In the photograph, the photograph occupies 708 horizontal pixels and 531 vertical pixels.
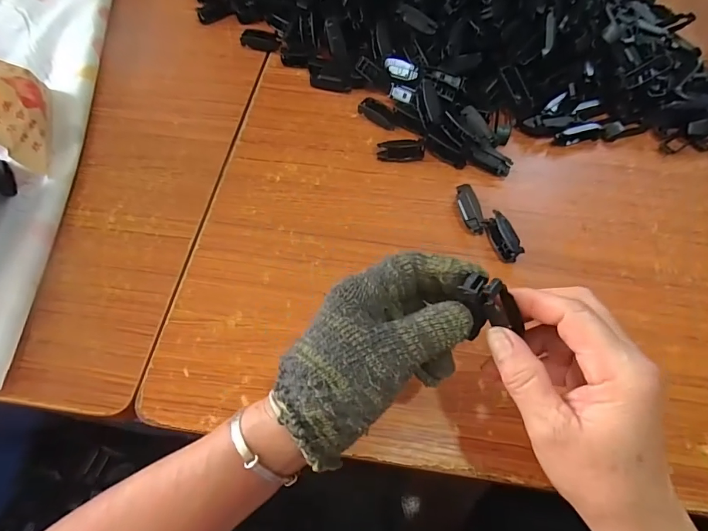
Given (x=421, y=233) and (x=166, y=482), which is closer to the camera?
(x=166, y=482)

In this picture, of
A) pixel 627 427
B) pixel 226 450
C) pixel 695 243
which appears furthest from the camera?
pixel 695 243

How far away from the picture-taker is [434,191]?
0.417m

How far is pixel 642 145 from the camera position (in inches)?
17.61

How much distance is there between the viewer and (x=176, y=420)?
1.015 ft

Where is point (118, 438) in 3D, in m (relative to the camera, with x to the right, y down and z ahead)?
(-0.383, 0.282, 0.676)

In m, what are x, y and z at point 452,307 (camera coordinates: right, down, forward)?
(0.058, 0.025, 0.246)

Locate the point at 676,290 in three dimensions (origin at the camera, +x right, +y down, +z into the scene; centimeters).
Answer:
(28.3, 2.2, 36.5)

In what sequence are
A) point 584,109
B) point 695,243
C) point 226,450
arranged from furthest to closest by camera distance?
point 584,109 → point 695,243 → point 226,450

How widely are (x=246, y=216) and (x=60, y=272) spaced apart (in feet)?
0.551

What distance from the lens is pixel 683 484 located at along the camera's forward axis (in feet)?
0.958

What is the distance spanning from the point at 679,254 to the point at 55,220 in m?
0.577

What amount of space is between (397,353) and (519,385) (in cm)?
6.8

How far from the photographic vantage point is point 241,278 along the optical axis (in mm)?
365

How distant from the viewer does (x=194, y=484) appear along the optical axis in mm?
238

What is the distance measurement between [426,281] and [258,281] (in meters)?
0.167

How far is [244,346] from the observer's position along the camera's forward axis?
13.36 inches

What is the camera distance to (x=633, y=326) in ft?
1.150

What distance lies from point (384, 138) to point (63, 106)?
0.349 meters

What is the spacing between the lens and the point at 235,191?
0.409m

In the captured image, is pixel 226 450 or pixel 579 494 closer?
pixel 579 494

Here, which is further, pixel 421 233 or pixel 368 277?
pixel 421 233

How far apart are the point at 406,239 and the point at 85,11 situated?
1.679ft
